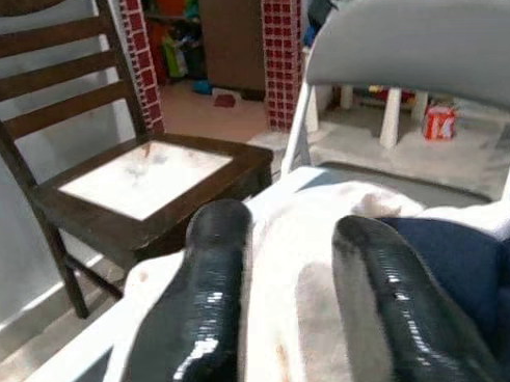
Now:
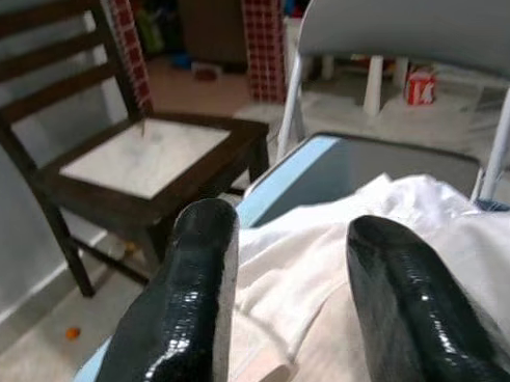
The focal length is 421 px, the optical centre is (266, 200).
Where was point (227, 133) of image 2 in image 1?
[230, 158]
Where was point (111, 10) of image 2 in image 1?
[127, 33]
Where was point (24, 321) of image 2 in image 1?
[14, 339]
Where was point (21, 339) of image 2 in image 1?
[9, 358]
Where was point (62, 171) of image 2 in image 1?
[61, 189]
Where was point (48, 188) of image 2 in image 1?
[46, 205]
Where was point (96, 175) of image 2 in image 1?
[94, 194]
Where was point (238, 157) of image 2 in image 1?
[238, 183]
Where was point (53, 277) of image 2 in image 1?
[47, 296]
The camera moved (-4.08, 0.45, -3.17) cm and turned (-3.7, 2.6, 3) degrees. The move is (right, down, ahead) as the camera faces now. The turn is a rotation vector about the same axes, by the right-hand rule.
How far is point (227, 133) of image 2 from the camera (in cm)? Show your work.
Same point in image 1: (230, 158)
Lens distortion: small
Corrected for the turn = (230, 158) rotated by (3.7, -2.6, -3) degrees = (207, 133)
Parallax in x = 207 − 227 = -20 px
Pixels from centre = 207 − 266 = -59 px
Depth = (focal length × move right − pixels from centre × move ahead) ÷ parallax = (421 × (-4.08) − (-59) × (-3.17)) ÷ (-20) = (-1717.68 − 187.03) ÷ (-20) = -1904.71 ÷ (-20) = 95.2 cm
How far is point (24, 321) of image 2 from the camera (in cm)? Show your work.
Same point in image 1: (14, 339)
Lens distortion: small
Corrected for the turn = (14, 339) rotated by (3.7, -2.6, -3) degrees = (0, 326)
Parallax in x = 0 − 24 = -24 px
Pixels from centre = 0 − 266 = -266 px
Depth = (focal length × move right − pixels from centre × move ahead) ÷ parallax = (421 × (-4.08) − (-266) × (-3.17)) ÷ (-24) = (-1717.68 − 843.22) ÷ (-24) = -2560.9 ÷ (-24) = 106.7 cm
